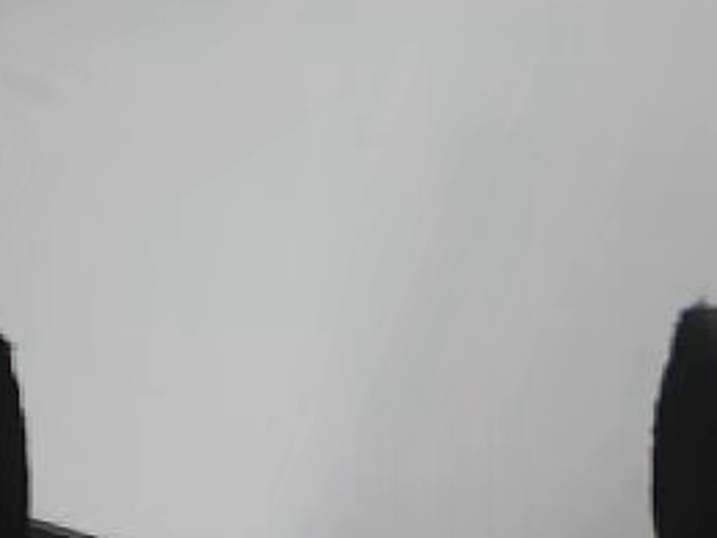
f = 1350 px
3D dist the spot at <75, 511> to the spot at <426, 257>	0.110 meters
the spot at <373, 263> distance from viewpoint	0.365 meters
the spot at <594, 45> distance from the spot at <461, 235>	0.072 meters
